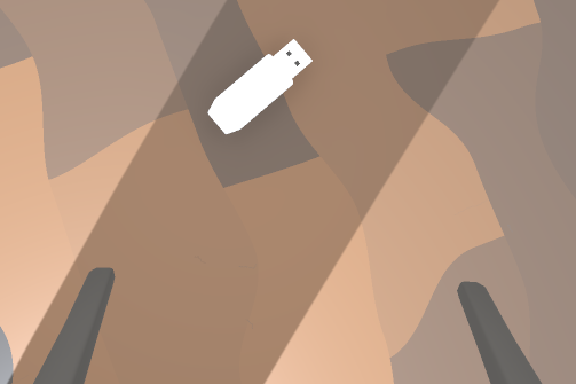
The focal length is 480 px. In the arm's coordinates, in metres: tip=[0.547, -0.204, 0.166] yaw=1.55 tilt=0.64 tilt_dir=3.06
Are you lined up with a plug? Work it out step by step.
Plug: at (258, 87)
Where the gripper would land if lowered vertically: (260, 222)
Error right in the image: about -0.004 m
Error up in the image: about 0.056 m
Image right, in the arm's axes = (cos(yaw), sin(yaw)) = (cos(1.55), sin(1.55)) = (0.021, 1.000)
Image up, in the arm's axes = (-sin(yaw), cos(yaw)) = (-1.000, 0.021)
Move = error right * image right + error up * image up = -0.004 * (0.021, 1.000) + 0.056 * (-1.000, 0.021) = (-0.056, -0.003) m
New position = tip + move = (0.547, -0.204) + (-0.056, -0.003) = (0.491, -0.207) m
Length of the move = sqrt((-0.056)^2 + (-0.003)^2) = 0.056 m
Lined up (within 0.02 m)? 0.056 >= 0.02, so no
